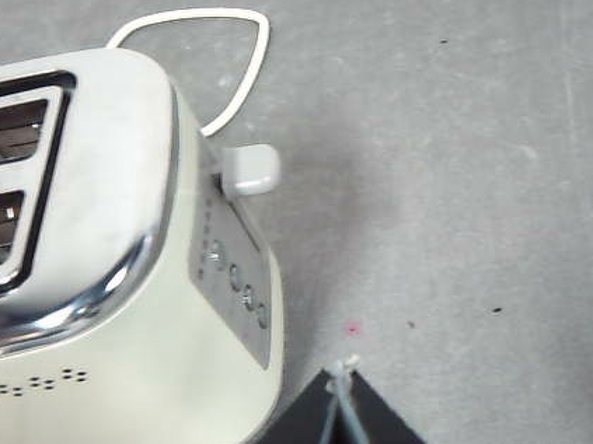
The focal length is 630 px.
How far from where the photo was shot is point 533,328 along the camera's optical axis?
356 millimetres

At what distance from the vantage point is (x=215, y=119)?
0.521 m

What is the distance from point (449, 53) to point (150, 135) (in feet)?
1.018

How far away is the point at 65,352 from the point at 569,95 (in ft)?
1.228

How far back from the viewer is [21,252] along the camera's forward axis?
9.51 inches

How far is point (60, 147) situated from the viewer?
0.270m

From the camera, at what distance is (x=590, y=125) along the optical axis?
42.4 cm

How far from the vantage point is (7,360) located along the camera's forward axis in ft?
0.761

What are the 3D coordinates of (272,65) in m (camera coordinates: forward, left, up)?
(0.546, 0.019, 0.132)

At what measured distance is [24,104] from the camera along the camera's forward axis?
0.295 m

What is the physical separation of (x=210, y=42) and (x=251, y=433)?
14.51 inches

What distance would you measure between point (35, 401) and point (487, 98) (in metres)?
0.357

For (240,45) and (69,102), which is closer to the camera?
(69,102)

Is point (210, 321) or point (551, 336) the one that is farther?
point (551, 336)

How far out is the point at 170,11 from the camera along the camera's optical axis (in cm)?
62.5

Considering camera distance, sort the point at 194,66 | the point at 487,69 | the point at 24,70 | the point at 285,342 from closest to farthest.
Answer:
1. the point at 24,70
2. the point at 285,342
3. the point at 487,69
4. the point at 194,66

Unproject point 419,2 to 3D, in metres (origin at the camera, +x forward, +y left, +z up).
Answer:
(0.542, -0.105, 0.186)

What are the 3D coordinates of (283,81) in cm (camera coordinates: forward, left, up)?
(53.1, 1.0, 11.5)

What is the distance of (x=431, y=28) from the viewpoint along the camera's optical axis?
1.707 ft

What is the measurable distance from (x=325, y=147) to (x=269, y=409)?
0.211m

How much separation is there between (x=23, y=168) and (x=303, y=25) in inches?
13.85

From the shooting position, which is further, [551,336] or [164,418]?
[551,336]

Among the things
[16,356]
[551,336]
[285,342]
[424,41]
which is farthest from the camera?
[424,41]
